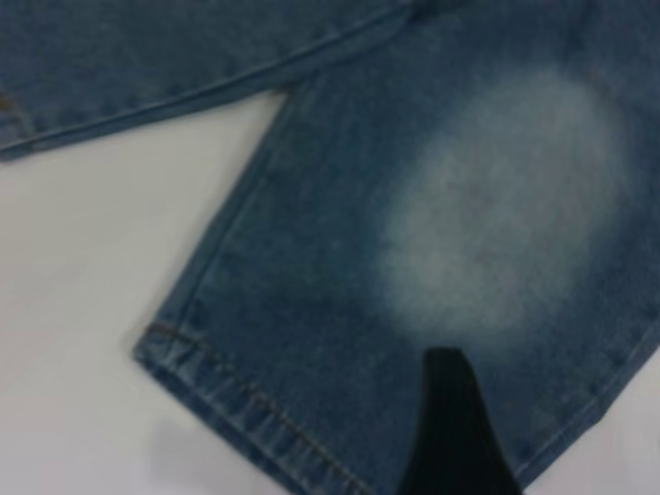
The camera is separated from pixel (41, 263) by 310 mm.
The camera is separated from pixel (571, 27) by 344 mm.
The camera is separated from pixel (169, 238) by 323 mm.
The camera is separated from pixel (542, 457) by 339 mm.
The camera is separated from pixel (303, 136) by 329 mm.
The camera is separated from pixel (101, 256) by 316 mm.
